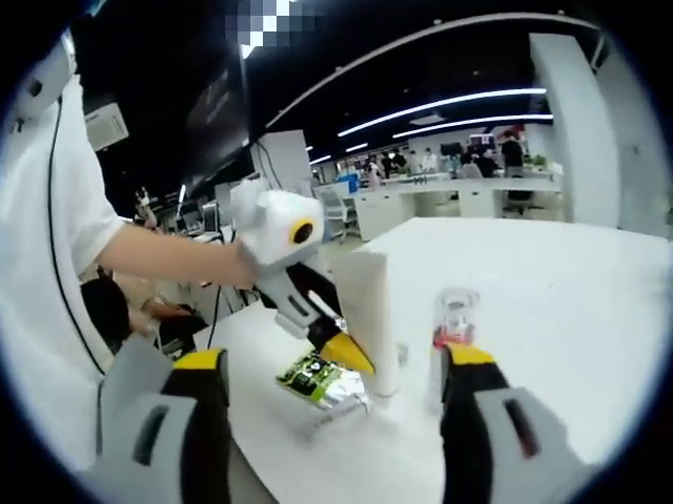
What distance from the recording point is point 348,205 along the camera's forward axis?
3.602 metres

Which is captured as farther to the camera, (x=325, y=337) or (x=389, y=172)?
(x=389, y=172)

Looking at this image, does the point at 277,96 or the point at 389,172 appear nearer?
the point at 277,96

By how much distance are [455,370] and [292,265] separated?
0.574 feet

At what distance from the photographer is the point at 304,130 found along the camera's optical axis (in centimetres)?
496.3

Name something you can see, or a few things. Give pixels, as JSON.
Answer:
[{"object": "white counter", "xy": [547, 316]}]

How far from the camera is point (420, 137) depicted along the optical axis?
490.8 cm

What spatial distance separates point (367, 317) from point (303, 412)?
209mm

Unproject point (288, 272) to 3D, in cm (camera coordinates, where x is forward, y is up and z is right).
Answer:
(21.5, -2.1, -4.5)

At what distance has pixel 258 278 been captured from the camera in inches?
7.94

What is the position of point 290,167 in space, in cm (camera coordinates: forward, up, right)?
(465.6, 188.7, -98.4)

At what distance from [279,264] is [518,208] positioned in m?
3.407

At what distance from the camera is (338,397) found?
0.263 m

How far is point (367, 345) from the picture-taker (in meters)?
0.169

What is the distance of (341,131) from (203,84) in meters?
3.939

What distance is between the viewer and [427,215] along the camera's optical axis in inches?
121.17

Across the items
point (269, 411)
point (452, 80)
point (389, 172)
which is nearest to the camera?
point (269, 411)

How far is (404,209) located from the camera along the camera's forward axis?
8.844 ft
